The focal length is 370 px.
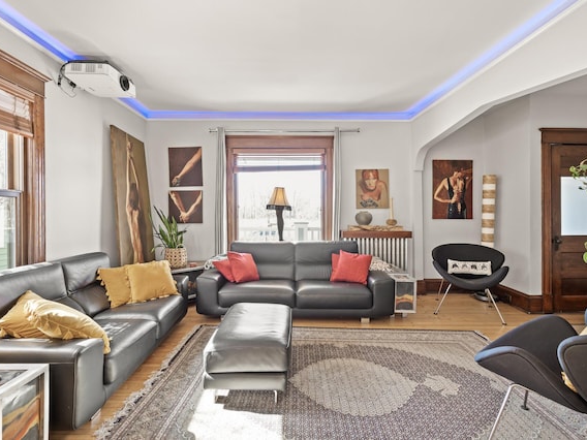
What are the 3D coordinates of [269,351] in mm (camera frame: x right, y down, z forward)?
(-155, 843, 2367)

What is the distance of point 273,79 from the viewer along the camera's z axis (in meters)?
4.02

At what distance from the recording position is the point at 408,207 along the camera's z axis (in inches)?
221

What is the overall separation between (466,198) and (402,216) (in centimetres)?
100

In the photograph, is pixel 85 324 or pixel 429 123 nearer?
pixel 85 324

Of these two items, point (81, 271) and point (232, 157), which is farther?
point (232, 157)

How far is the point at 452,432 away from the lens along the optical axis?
81.8 inches

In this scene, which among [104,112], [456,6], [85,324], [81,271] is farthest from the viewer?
[104,112]

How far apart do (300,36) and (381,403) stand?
283 cm

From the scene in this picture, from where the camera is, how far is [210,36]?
304 cm

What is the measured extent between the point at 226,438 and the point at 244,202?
156 inches

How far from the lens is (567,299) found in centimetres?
448

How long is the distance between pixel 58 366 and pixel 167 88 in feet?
11.0

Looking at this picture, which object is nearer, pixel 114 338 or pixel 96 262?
pixel 114 338

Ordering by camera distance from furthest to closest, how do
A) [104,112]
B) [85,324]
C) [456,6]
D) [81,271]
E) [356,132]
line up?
[356,132] → [104,112] → [81,271] → [456,6] → [85,324]

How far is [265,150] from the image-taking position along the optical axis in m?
5.62

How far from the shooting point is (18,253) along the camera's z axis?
2.99 meters

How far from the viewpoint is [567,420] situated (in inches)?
87.5

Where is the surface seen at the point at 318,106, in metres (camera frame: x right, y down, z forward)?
(0.35, -1.56, 5.10)

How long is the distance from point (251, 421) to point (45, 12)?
3.14 m

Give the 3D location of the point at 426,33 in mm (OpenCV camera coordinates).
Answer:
(1083, -1521, 3019)

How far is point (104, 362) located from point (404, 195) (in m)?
4.57

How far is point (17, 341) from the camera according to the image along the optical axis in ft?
6.84
